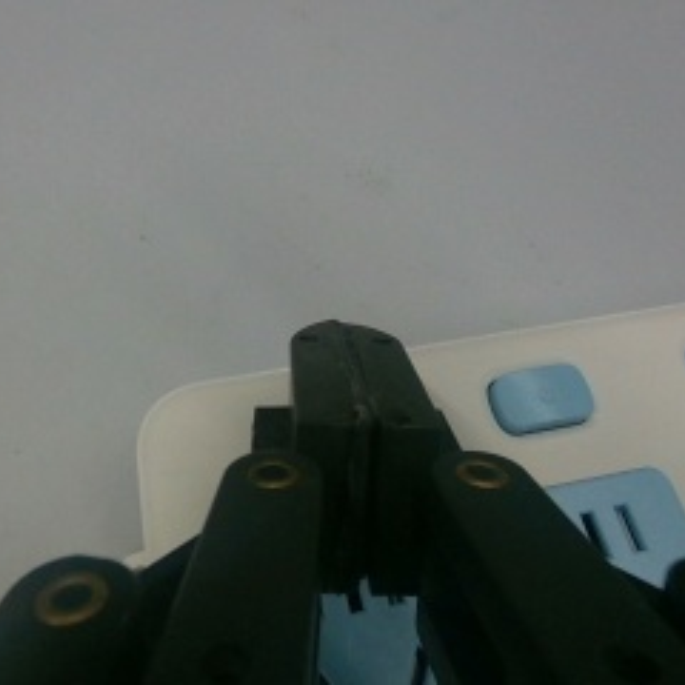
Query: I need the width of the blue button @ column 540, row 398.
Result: Approximately 11mm.
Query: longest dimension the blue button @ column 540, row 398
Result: Approximately 19mm.
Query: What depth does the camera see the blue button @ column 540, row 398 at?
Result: Approximately 113mm.
